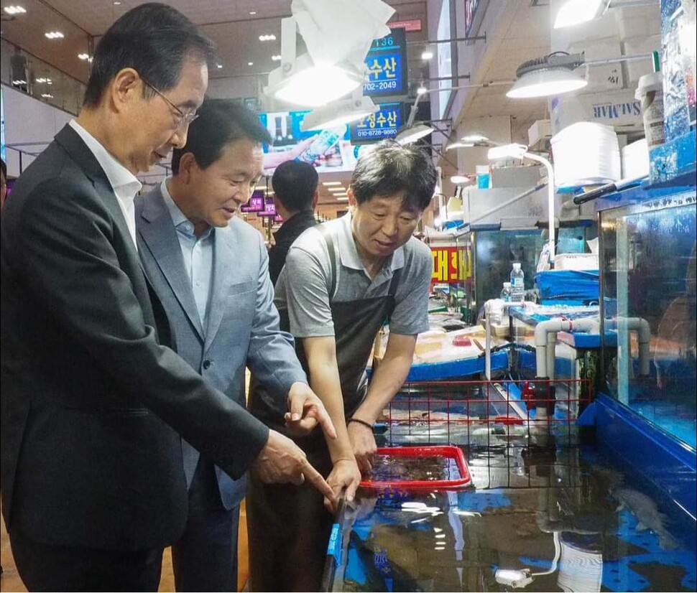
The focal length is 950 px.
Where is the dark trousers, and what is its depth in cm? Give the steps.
Pixel: (84, 567)
Endpoints: (15, 561), (159, 574)
Span in pixels = sqrt((159 - 15)^2 + (574 - 561)^2) = 145 px
Physical span: about 25.3 cm
Distance = focal length * physical span / span in pixels = 950 * 25.3 / 145 = 165.8 cm
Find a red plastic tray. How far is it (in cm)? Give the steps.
Pixel: (424, 454)
Endpoints: (361, 482), (465, 465)
Span in pixels = sqrt((465 - 361)^2 + (482 - 465)^2) = 105 px
Physical span: about 25.3 cm
Distance = focal length * physical span / span in pixels = 950 * 25.3 / 105 = 228.9 cm
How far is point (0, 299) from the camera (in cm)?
156.7
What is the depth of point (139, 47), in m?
1.63
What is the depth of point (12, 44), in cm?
168.6
